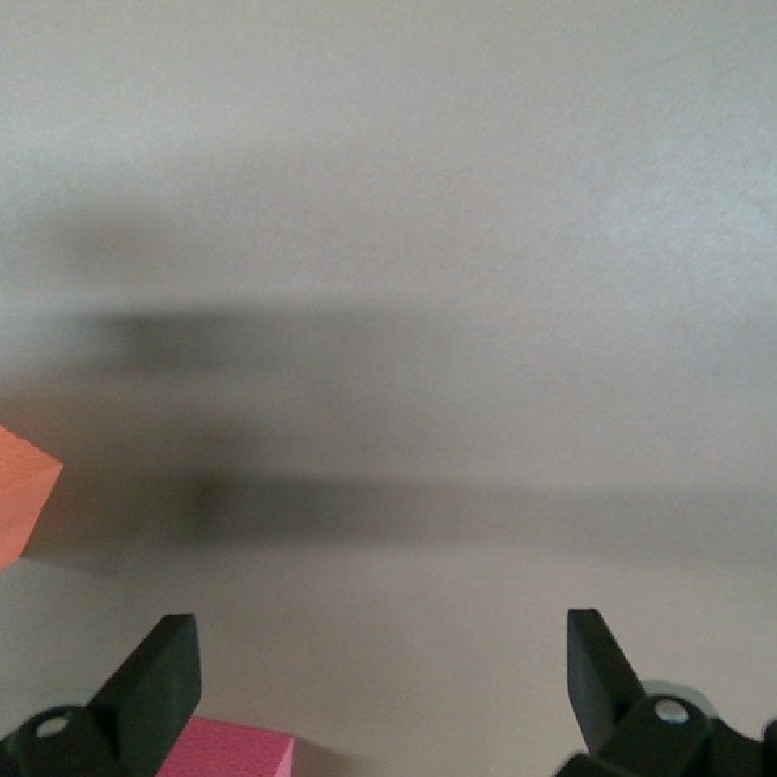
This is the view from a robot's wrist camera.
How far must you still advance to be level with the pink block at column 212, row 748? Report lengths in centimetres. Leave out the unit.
13.6
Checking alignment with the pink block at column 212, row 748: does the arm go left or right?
left
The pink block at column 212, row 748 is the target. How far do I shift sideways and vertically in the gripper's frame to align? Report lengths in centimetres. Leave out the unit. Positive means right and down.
(-9.6, 13.8)
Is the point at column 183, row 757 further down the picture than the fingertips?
yes
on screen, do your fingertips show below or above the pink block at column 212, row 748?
above
